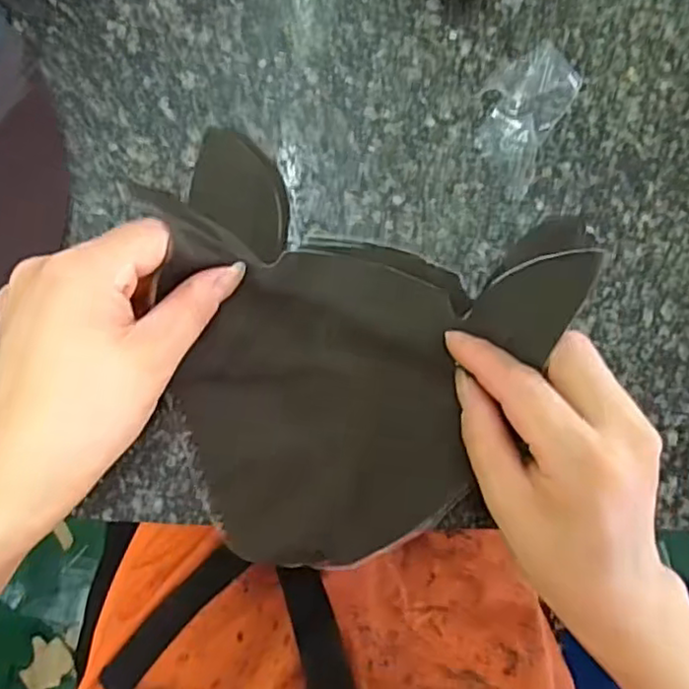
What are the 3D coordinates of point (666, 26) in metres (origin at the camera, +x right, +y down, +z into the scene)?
(0.169, -0.167, 0.341)

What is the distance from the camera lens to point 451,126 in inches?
13.04

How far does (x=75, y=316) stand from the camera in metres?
0.236

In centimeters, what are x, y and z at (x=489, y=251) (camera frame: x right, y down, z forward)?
(7.2, -4.6, 32.8)

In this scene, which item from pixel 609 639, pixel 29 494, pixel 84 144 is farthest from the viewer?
pixel 84 144

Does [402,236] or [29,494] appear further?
[402,236]

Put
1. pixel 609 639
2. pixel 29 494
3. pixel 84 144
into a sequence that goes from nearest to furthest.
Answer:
pixel 29 494, pixel 609 639, pixel 84 144

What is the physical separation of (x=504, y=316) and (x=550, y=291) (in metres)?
0.023

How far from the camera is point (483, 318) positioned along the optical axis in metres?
0.292

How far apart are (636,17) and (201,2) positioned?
22.5cm

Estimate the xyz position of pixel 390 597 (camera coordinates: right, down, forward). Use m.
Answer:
(0.028, 0.152, 0.400)

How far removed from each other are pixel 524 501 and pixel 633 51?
0.240 m

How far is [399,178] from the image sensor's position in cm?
32.8

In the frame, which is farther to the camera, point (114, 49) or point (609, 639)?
point (114, 49)

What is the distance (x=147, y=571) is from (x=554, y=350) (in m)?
0.291

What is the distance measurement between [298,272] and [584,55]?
0.189 m

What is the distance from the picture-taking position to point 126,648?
1.293 feet

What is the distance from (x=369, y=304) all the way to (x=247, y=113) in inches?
4.57

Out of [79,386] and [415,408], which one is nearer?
[79,386]

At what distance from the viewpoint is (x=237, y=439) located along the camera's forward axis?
0.304 meters

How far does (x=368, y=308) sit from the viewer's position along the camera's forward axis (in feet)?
0.995

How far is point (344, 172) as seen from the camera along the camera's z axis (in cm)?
32.7

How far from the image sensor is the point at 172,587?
0.403 metres
